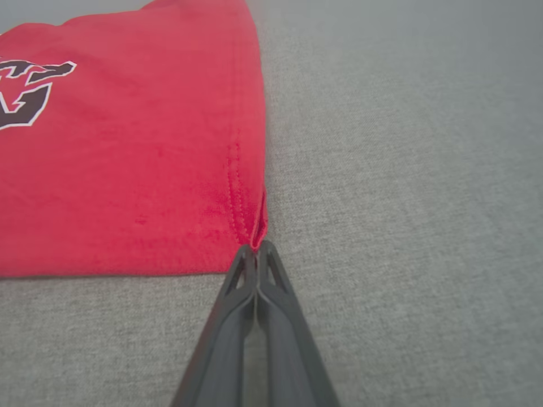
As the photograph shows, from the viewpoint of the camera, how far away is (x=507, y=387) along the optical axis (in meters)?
0.08

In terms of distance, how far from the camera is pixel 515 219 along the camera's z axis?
0.10 meters

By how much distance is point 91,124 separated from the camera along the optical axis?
0.15 m

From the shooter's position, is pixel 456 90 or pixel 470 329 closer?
pixel 470 329

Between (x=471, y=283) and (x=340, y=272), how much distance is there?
0.04m

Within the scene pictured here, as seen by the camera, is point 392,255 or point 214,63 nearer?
point 392,255

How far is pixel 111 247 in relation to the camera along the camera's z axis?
0.11 m

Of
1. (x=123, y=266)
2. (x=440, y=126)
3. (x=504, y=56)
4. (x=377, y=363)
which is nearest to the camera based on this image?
(x=377, y=363)

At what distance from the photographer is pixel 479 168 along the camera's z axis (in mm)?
119

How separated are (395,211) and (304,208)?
0.03 meters

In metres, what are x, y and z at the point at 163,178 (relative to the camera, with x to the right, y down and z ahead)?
(-0.049, -0.011, 0.125)

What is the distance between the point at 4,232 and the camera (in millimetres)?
115

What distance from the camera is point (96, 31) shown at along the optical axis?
0.24 m

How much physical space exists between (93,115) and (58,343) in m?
0.12

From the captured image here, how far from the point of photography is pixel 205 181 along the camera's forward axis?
121 millimetres

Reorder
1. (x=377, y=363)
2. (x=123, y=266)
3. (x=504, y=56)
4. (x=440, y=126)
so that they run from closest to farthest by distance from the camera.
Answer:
(x=377, y=363)
(x=123, y=266)
(x=440, y=126)
(x=504, y=56)

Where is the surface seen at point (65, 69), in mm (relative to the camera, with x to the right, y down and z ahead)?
(-148, -97, 197)

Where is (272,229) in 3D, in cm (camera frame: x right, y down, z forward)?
(0.0, 1.0, 10.9)

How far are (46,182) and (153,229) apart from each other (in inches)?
2.73

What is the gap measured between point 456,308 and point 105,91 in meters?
0.21

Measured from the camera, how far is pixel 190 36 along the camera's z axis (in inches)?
8.27

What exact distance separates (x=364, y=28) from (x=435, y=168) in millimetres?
132

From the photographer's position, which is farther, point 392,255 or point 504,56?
point 504,56
